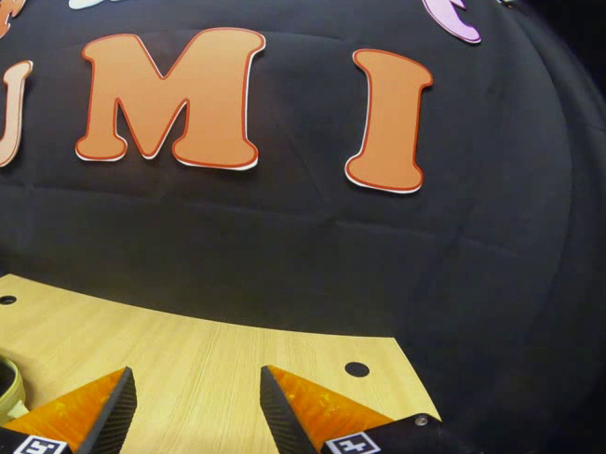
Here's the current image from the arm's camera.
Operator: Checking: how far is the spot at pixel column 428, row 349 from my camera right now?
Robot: Approx. 67.4 centimeters
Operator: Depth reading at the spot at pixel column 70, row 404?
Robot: Approx. 7.2 centimeters
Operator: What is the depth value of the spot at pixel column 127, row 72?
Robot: Approx. 41.2 centimeters
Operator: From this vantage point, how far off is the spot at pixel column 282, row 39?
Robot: Approx. 43.6 centimeters
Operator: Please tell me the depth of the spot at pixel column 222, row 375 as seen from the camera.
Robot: Approx. 43.7 centimeters
